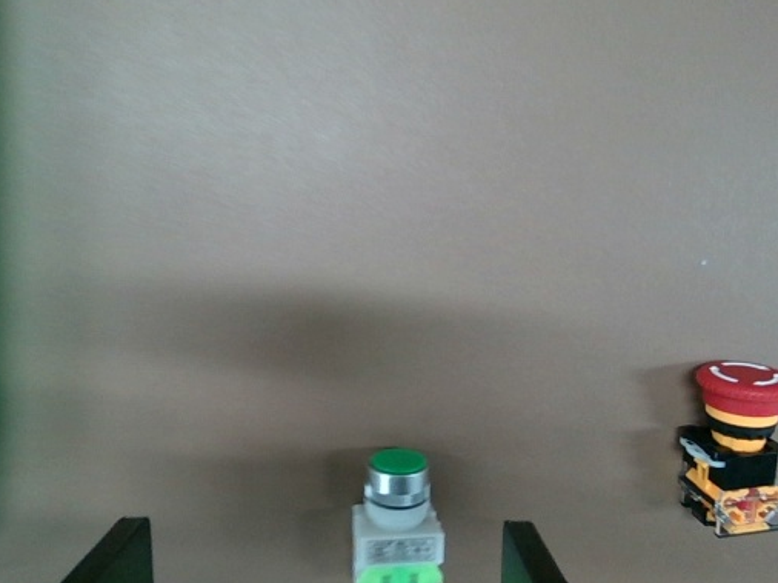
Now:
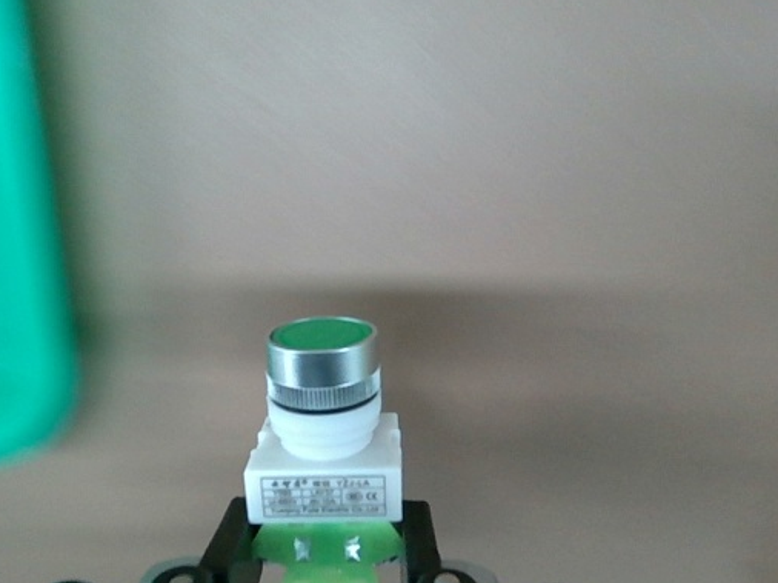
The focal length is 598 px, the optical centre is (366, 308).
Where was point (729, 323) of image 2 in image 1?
[541, 503]
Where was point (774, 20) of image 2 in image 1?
[589, 278]
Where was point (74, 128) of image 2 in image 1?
[1, 294]
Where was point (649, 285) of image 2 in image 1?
[480, 468]
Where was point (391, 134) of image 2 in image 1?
[279, 330]
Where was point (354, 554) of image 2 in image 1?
moved
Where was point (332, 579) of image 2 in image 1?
moved
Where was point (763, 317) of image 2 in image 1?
[568, 500]
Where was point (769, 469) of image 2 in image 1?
out of view
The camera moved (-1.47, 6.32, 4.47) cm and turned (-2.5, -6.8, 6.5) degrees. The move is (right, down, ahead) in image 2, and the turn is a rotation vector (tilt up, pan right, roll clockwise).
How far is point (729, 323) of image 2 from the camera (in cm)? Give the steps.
In image 1: (541, 503)
Lens distortion: small
Without the rotation = (541, 503) rotated by (2.5, 6.8, -6.5) degrees = (639, 457)
Disparity in y = 457 - 323 = 134 px
Pixels from centre = 457 - 308 = 149 px
Depth = (focal length * move down - pixels from centre * move ahead) / disparity = (598 * 6.32 - 149 * 4.47) / 134 = (3779.36 - 666.03) / 134 = 3113.33 / 134 = 23.2 cm
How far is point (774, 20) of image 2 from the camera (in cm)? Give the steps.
In image 1: (589, 278)
Lens distortion: small
Without the rotation = (589, 278) rotated by (2.5, 6.8, -6.5) degrees = (668, 219)
Disparity in y = 219 - 20 = 199 px
Pixels from centre = 219 - 308 = -89 px
Depth = (focal length * move down - pixels from centre * move ahead) / disparity = (598 * 6.32 - (-89) * 4.47) / 199 = (3779.36 - (-397.83)) / 199 = 4177.19 / 199 = 21.0 cm
